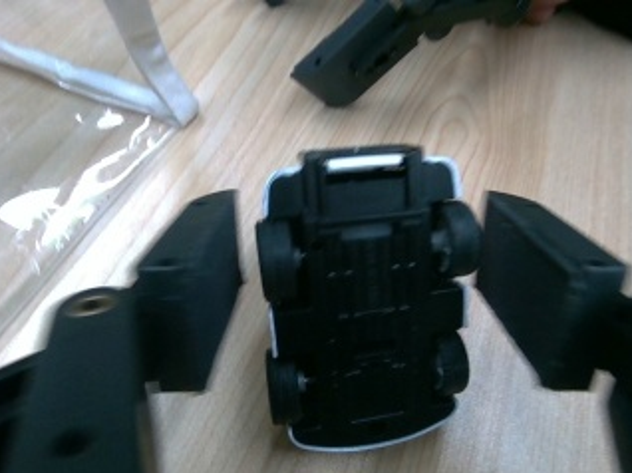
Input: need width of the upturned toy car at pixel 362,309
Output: around 3.8 centimetres
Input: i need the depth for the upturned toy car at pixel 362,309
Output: around 9.2 centimetres
